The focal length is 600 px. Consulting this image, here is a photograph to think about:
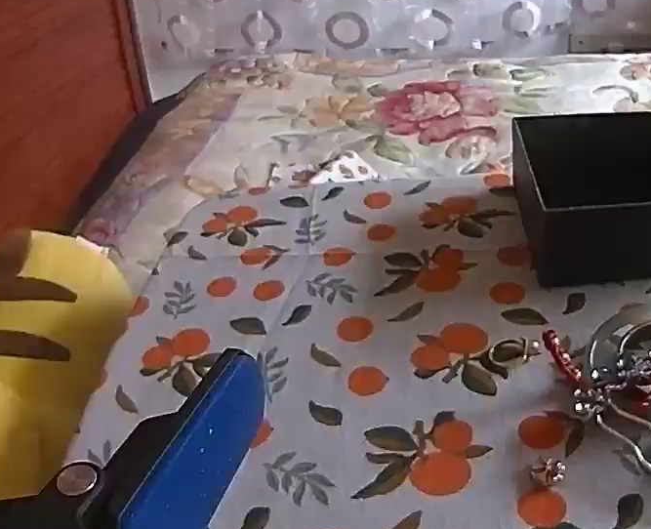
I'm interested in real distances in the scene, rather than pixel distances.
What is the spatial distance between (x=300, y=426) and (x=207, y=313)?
113 millimetres

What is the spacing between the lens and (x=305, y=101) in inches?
52.28

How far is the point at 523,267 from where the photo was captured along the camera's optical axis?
14.29 inches

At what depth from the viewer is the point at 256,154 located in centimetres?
110.9

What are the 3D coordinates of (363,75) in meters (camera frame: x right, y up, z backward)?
(0.083, 0.457, -1.419)

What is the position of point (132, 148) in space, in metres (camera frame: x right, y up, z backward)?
(-0.408, 0.219, -1.183)

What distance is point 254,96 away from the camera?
4.389ft

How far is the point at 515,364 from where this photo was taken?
302 millimetres

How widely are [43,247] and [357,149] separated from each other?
2.242ft

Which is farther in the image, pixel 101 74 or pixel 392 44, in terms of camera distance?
pixel 392 44

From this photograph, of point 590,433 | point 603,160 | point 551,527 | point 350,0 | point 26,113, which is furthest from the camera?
point 350,0

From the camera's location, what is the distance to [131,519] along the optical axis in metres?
0.07

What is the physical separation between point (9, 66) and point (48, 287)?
53.6 cm

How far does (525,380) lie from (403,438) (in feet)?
0.23

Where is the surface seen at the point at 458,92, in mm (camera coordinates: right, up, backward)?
(288, 383, -1272)

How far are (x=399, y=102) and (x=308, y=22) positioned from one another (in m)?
1.04

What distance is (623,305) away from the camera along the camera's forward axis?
317 millimetres

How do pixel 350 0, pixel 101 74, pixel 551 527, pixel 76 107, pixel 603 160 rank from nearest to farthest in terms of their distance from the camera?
pixel 551 527 < pixel 603 160 < pixel 76 107 < pixel 101 74 < pixel 350 0

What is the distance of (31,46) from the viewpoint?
93.4 centimetres

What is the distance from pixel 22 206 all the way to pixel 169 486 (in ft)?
3.24

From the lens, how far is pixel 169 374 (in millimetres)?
343

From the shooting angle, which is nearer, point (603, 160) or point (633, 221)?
point (633, 221)

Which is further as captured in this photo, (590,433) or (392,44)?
(392,44)
